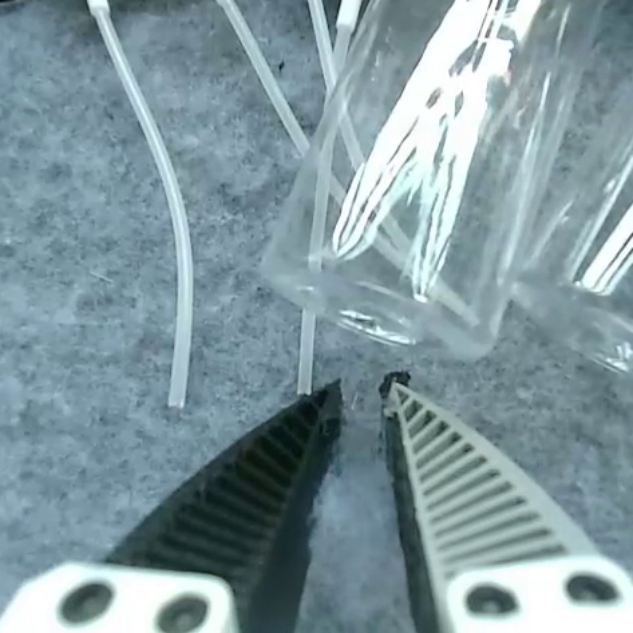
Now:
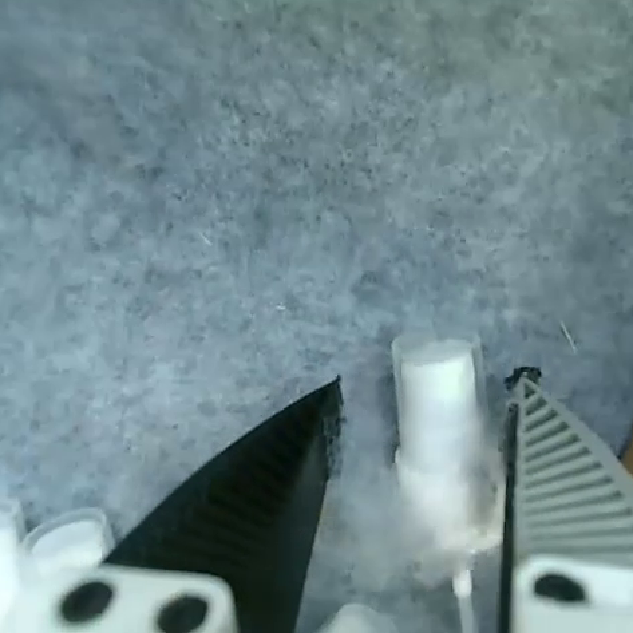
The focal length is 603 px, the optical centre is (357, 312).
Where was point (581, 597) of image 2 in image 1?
on the gripper
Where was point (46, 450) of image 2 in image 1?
out of view
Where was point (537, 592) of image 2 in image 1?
on the gripper
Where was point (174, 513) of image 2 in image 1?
on the gripper
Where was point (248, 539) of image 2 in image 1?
on the gripper
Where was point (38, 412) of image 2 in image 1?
out of view
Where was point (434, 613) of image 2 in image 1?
out of view
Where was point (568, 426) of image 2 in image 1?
on the gripper
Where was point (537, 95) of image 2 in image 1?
out of view
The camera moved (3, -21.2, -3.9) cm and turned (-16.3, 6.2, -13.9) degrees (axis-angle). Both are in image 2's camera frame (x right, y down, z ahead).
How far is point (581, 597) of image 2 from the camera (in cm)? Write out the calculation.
Same point in image 1: it moves with the camera, so can't triangulate
Depth ≈ 7.5 cm
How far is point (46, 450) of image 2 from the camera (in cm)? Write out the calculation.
Same point in image 1: out of view, so can't triangulate
Depth ≈ 13.7 cm
